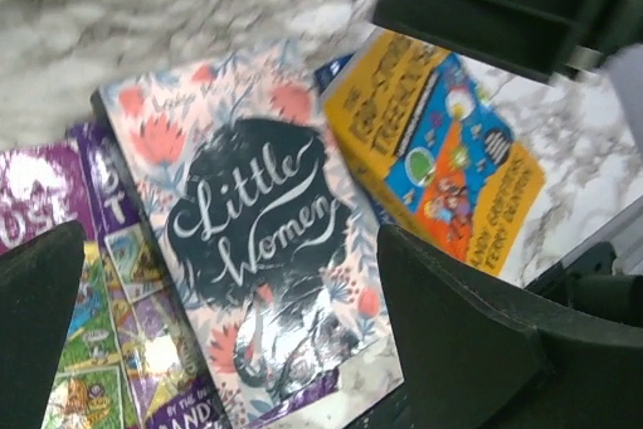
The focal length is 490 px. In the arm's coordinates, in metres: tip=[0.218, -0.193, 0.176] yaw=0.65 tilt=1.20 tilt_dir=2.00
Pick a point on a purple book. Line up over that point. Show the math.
Purple book: pixel (179, 408)
Spot straight below the gripper: (113, 265)
Offset right in the image ~ 0.042 m
Offset up in the image ~ -0.075 m
Image right, in the arm's axes = (cos(yaw), sin(yaw)) = (cos(0.65), sin(0.65)) = (0.796, 0.605)
Image up, in the arm's axes = (-sin(yaw), cos(yaw)) = (-0.605, 0.796)
Move = offset right * image right + offset up * image up = 0.042 * (0.796, 0.605) + (-0.075) * (-0.605, 0.796) = (0.079, -0.034) m
New position = tip + move = (0.218, -0.193) + (0.079, -0.034) = (0.297, -0.227) m
Length of the move = sqrt(0.079**2 + (-0.034)**2) = 0.086 m
Lined up already (within 0.02 m)? 0.086 >= 0.02, so no
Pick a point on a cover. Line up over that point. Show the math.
Cover: pixel (263, 229)
Spot straight below the gripper: (113, 265)
Offset right in the image ~ 0.079 m
Offset up in the image ~ 0.023 m
Image right, in the arm's axes = (cos(yaw), sin(yaw)) = (cos(0.65), sin(0.65)) = (0.796, 0.605)
Image up, in the arm's axes = (-sin(yaw), cos(yaw)) = (-0.605, 0.796)
Move = offset right * image right + offset up * image up = 0.079 * (0.796, 0.605) + 0.023 * (-0.605, 0.796) = (0.049, 0.066) m
New position = tip + move = (0.218, -0.193) + (0.049, 0.066) = (0.267, -0.127) m
Length of the move = sqrt(0.049**2 + 0.066**2) = 0.082 m
Lined up already (within 0.02 m)? 0.082 >= 0.02, so no
